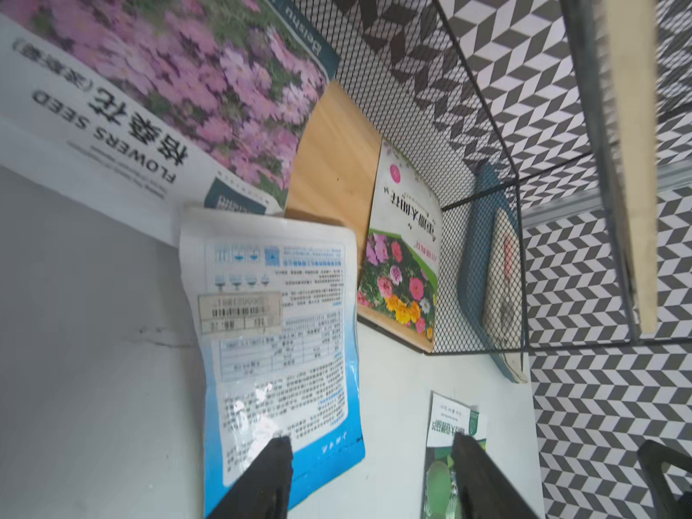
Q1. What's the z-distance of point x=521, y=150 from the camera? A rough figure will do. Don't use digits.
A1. forty-eight centimetres

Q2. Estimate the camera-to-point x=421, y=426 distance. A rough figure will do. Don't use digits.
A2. twenty-seven centimetres

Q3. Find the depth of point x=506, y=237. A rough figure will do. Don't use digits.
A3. fifty-two centimetres

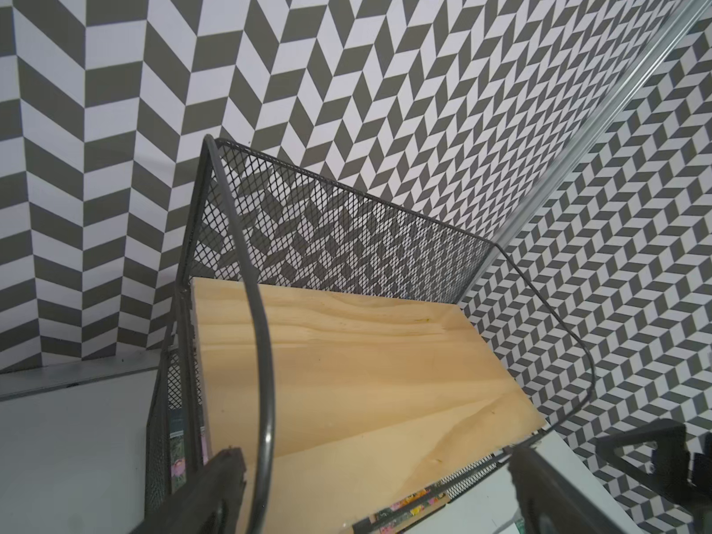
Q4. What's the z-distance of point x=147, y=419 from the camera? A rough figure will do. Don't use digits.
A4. twenty-seven centimetres

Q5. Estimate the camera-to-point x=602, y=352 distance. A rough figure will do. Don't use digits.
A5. fifty-nine centimetres

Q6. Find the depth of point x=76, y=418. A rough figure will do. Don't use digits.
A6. twenty-five centimetres

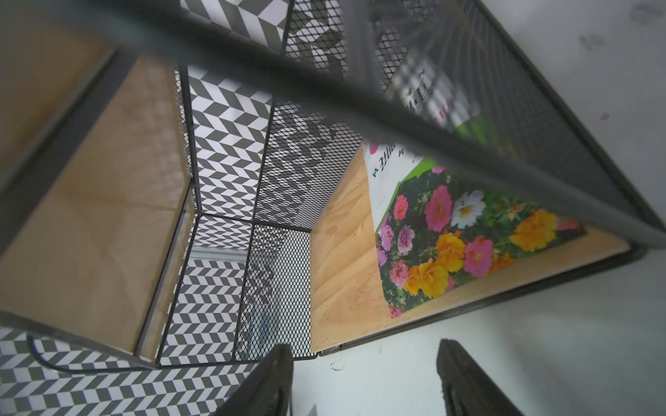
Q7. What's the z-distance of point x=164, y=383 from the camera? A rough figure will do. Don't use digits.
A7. sixty-one centimetres

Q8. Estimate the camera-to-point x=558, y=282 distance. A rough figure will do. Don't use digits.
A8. eight centimetres

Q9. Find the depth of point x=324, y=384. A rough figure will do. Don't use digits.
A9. twenty-two centimetres

